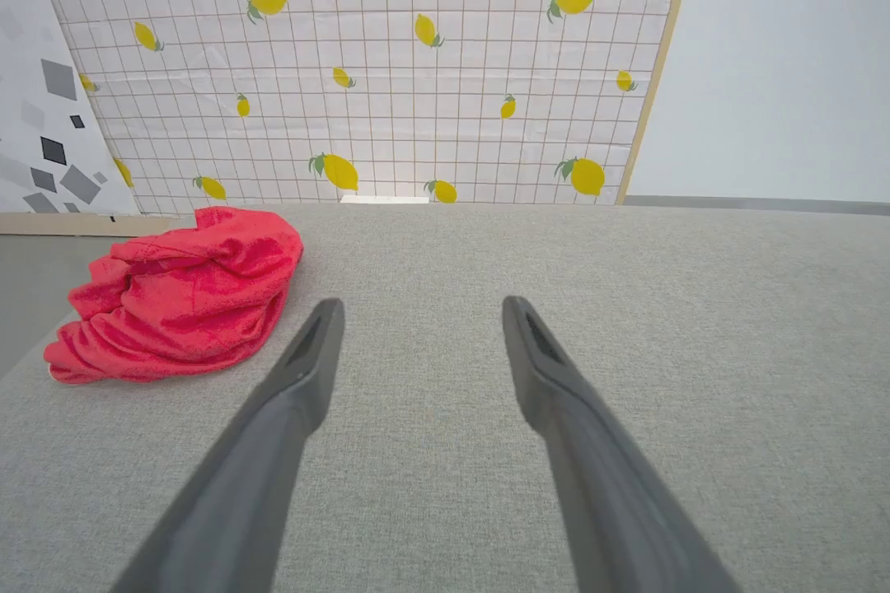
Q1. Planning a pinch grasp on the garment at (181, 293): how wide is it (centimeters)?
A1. 10.6

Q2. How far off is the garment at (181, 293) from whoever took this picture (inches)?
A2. 10.7

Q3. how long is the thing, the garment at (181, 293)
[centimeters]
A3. 19.4

